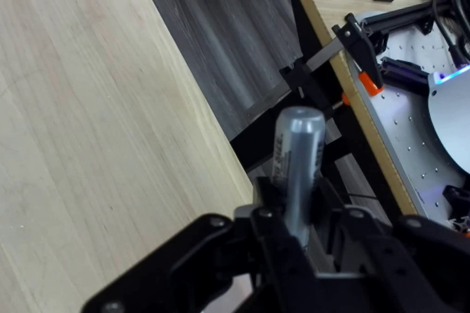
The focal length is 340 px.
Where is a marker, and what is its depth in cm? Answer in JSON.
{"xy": [299, 134], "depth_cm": 14.3}
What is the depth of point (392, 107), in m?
0.469
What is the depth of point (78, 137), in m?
0.253
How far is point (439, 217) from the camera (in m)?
0.432
